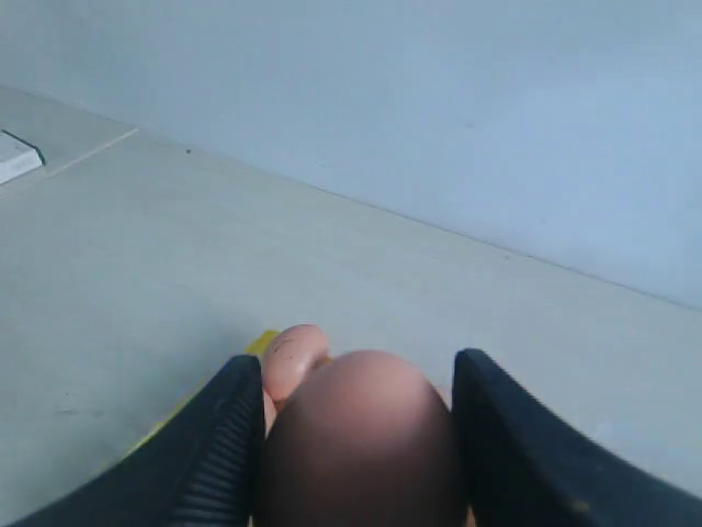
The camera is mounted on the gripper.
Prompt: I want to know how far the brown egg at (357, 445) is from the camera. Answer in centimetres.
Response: 9.5 cm.

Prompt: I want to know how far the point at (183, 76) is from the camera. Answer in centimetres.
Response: 67.7 cm.

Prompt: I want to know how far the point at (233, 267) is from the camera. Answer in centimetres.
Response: 54.3 cm.

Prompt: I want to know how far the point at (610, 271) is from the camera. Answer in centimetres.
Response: 48.7 cm.

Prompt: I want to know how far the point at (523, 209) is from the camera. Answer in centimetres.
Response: 50.2 cm.

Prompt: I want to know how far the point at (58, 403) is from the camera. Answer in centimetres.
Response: 42.7 cm.

